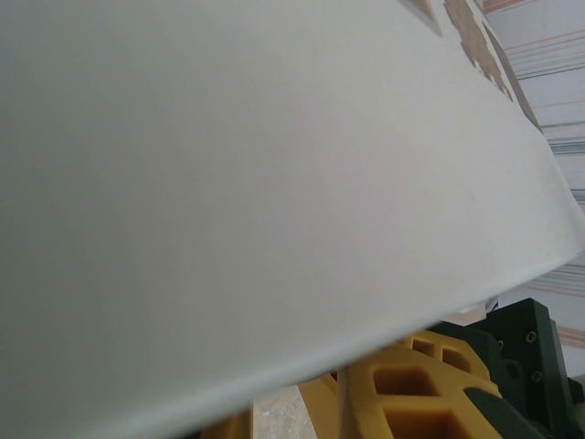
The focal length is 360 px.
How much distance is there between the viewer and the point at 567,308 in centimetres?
55.5

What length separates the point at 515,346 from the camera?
14.5 cm

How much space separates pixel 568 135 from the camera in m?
0.51

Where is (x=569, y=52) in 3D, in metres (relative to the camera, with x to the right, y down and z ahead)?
(0.388, -0.227, 0.487)

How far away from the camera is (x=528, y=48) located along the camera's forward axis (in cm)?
51.5

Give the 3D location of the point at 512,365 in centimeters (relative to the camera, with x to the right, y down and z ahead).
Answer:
(8.4, 5.5, 13.2)

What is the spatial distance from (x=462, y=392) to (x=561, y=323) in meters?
0.66

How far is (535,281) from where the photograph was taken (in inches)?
22.66

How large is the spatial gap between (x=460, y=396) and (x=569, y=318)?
0.66 m

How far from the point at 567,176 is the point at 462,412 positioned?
60.5 centimetres

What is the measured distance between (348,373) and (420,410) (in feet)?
0.05

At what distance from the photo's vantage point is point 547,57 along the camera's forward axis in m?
0.50

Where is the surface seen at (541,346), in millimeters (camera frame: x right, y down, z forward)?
(97, 50, 136)

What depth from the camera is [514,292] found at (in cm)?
60.0

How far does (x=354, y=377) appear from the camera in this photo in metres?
0.07

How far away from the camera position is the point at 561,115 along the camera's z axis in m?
0.51
